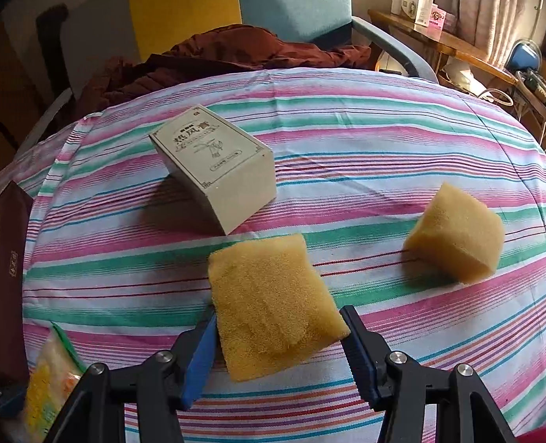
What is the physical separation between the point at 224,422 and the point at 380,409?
0.097 meters

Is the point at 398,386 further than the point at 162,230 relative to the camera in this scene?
No

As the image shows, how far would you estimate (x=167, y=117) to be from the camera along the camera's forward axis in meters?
0.261

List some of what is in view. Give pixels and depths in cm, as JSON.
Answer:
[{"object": "pale printed box", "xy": [218, 170], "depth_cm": 13.9}]

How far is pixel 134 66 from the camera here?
0.393 m

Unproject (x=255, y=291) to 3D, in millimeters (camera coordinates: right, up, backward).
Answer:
(-8, -31, -105)

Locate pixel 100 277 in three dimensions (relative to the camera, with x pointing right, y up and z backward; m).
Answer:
(-0.141, -0.042, -0.157)

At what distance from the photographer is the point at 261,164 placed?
0.485ft

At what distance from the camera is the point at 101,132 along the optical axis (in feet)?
0.891

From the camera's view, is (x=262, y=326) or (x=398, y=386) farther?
(x=262, y=326)

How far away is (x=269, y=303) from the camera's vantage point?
0.101 metres

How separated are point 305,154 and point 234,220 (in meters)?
0.092

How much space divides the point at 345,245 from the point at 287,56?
0.387m

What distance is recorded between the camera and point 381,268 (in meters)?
0.150

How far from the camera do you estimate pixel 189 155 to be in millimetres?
149

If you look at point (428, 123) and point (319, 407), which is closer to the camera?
point (319, 407)

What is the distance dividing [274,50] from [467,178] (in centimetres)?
40.5

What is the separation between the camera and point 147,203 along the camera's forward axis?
0.630ft
